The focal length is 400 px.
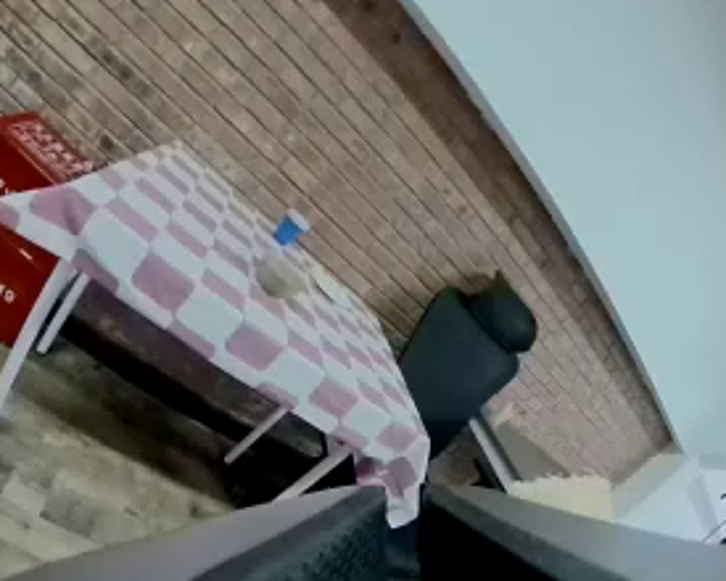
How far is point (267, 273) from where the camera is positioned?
2.528 ft

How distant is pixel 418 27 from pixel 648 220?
1.10 metres

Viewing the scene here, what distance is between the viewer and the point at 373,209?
1.25m

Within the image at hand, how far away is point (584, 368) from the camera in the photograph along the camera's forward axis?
5.814 ft

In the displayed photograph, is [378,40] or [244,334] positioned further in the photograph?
[378,40]

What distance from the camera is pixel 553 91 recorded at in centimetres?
104.1

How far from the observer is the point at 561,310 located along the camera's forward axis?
158.1cm

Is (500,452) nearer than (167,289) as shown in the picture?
No

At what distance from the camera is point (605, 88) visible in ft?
3.48

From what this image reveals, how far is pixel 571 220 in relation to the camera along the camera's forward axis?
124.2 cm

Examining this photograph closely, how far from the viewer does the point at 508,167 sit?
1269 mm

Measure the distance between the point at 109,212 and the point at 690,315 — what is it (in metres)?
2.22

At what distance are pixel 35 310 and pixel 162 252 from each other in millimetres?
368

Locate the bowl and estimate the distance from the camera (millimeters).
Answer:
(281,270), 838 millimeters

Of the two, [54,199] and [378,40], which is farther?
[378,40]

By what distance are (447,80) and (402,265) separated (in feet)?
2.01

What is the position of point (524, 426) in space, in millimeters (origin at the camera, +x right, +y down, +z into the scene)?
(810, 697, 1863)

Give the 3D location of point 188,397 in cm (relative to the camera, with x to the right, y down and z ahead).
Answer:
(-64.9, 39.3, 140.9)
